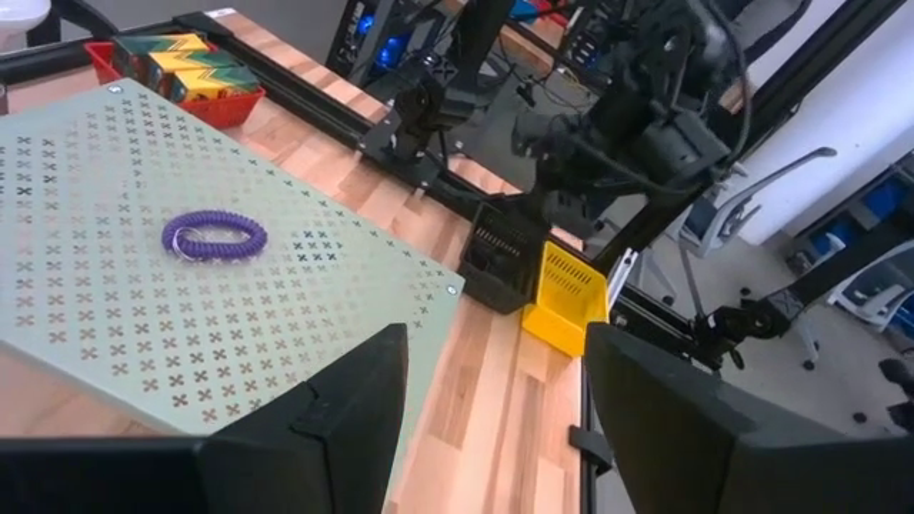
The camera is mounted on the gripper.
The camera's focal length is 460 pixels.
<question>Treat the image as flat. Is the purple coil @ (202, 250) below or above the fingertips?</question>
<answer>Above</answer>
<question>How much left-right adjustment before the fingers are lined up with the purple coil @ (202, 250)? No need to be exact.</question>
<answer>17 cm to the left</answer>
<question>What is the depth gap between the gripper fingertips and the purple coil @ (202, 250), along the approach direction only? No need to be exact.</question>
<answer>About 17 cm</answer>
